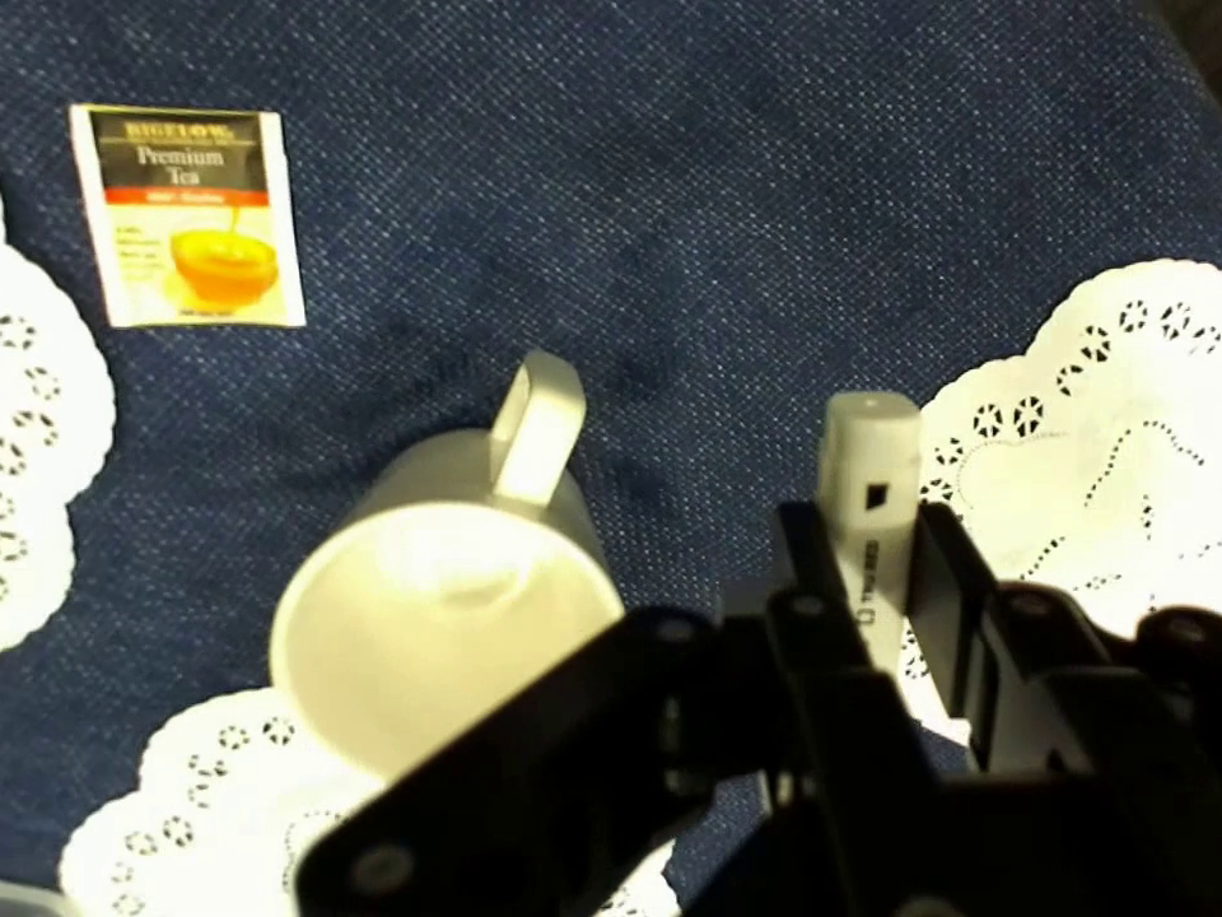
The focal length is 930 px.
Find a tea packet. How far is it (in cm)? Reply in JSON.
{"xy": [190, 217], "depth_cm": 27.8}
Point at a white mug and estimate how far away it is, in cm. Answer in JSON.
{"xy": [430, 637], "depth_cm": 32.0}
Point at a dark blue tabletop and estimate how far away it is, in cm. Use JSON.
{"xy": [685, 191], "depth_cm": 31.0}
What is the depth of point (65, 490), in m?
0.296
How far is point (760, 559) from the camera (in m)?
0.366
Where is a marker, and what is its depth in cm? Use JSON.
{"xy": [870, 464], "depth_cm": 15.8}
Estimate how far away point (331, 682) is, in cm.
26.4
